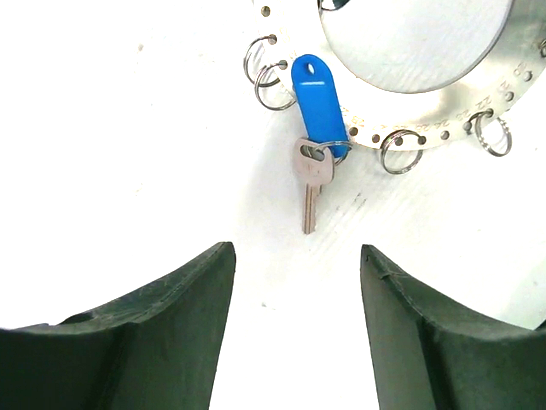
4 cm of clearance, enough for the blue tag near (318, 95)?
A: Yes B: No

A

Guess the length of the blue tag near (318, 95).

4 cm

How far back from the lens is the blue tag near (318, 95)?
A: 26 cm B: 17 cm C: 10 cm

B

